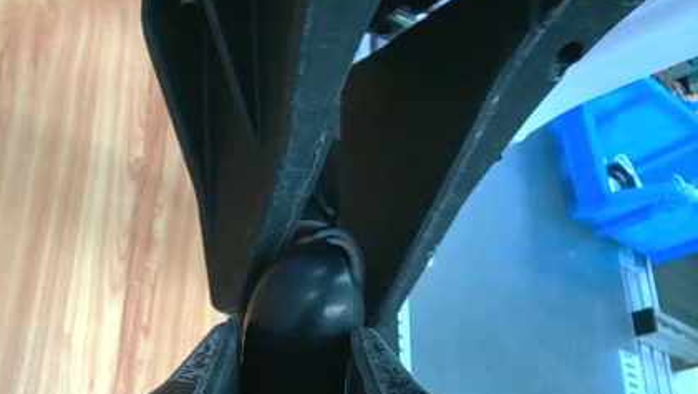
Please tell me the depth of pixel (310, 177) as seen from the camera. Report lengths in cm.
Around 14.6 centimeters
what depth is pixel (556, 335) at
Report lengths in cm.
Around 70.6 centimeters
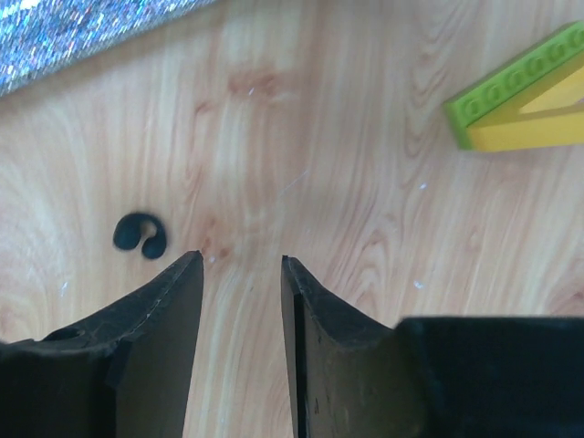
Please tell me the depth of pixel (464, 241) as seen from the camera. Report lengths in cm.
Around 26.5 centimeters
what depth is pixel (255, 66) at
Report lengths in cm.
Around 20.0 centimeters
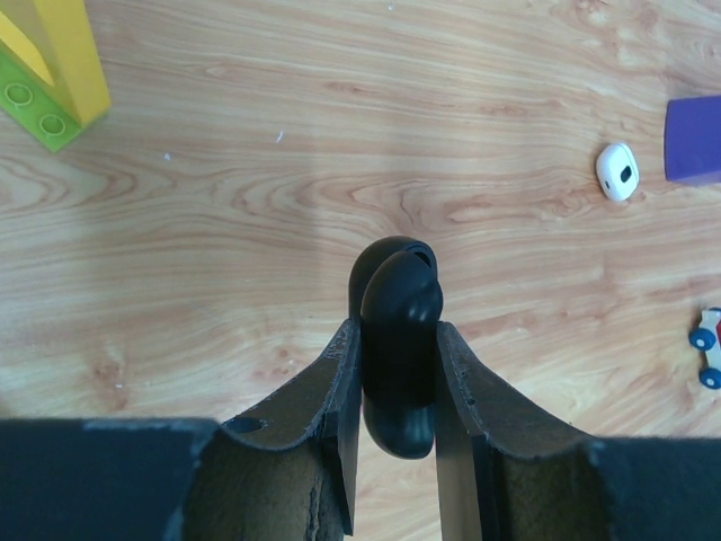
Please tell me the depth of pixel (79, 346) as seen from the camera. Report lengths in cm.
Around 24.7 centimeters
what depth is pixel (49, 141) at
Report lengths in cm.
Around 23.1 centimeters
